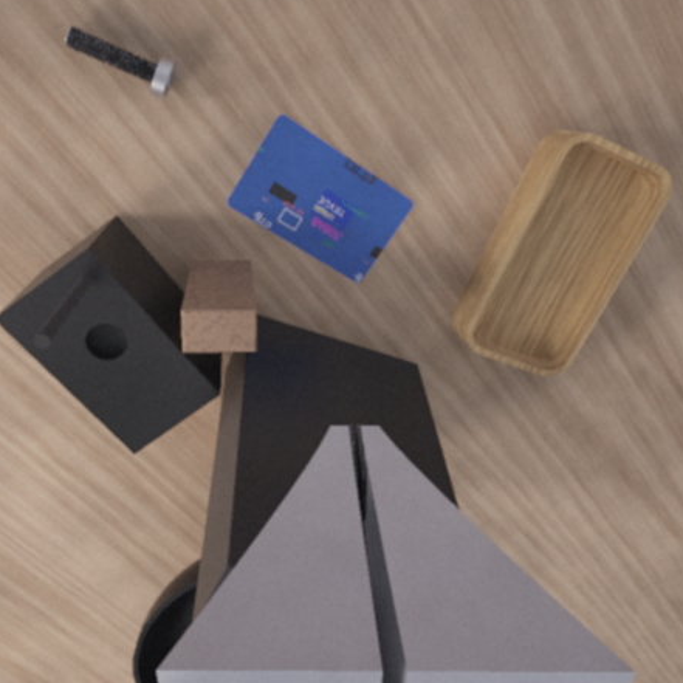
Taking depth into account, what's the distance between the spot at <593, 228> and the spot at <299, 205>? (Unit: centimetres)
17
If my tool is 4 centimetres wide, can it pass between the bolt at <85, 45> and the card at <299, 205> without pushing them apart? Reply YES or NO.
YES
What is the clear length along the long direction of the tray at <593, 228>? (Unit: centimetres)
12
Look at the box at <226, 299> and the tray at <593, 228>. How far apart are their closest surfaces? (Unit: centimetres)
12
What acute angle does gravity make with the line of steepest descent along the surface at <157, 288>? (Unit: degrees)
0
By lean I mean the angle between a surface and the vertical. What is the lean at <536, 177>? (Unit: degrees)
1
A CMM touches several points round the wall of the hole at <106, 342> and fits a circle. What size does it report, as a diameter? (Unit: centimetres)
2
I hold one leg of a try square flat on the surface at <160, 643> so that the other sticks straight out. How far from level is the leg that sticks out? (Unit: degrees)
33
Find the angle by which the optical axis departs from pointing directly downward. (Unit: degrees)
27
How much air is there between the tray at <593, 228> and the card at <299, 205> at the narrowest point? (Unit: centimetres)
5
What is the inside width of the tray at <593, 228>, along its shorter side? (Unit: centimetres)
6
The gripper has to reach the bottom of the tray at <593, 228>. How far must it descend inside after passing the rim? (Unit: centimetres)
2
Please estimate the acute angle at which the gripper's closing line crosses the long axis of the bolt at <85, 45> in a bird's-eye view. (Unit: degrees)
24
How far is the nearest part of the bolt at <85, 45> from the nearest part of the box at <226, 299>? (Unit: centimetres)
8
